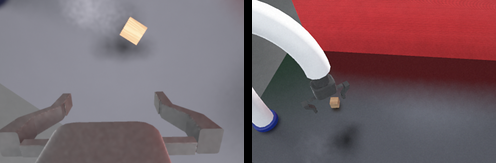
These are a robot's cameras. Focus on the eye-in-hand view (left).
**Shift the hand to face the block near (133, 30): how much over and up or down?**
3 cm right and 7 cm up.

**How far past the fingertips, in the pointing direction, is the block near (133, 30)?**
8 cm.

